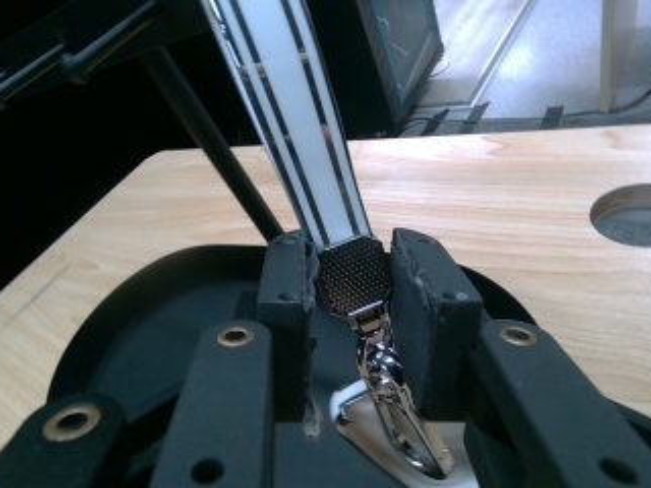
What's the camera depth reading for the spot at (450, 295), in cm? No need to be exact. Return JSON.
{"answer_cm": 8}

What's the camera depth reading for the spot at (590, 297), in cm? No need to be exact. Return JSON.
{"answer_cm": 22}

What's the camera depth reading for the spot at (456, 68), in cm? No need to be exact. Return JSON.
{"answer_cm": 188}

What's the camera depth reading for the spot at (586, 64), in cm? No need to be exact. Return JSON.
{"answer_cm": 154}

